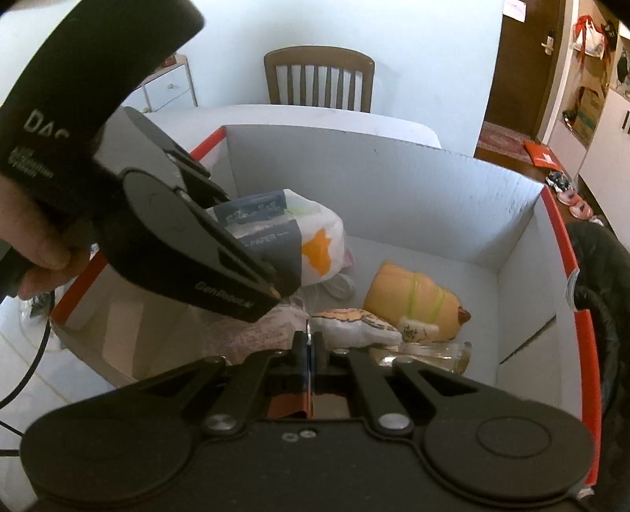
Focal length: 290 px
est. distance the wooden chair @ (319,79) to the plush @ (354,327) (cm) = 114.5
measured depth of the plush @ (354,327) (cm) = 17.1
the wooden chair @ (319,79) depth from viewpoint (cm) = 99.8
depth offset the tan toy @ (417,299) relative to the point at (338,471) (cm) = 14.1
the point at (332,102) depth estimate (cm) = 105.5
